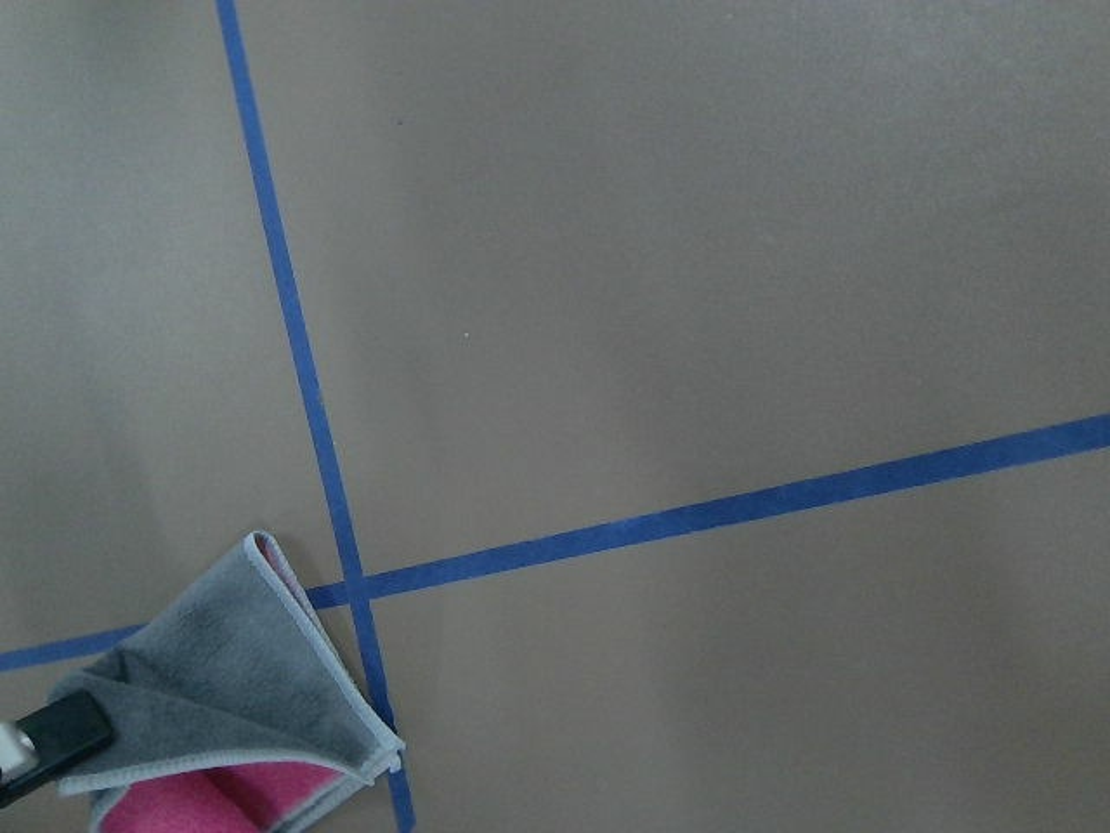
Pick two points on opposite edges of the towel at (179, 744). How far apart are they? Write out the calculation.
True size ≈ 11.9 cm
Endpoints: (92, 802), (332, 645)
Size in the image = √((332 - 92)² + (802 - 645)²) = 287 px
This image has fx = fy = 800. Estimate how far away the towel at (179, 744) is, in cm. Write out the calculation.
Distance = focal length × true size / size in the image = 800 × 11.9 / 287 = 33.2 cm
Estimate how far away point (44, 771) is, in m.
0.307
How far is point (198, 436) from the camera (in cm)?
38.2
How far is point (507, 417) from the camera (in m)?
0.323
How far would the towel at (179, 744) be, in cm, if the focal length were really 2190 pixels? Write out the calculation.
Distance = focal length × true size / size in the image = 2190 × 11.9 / 287 = 90.8 cm
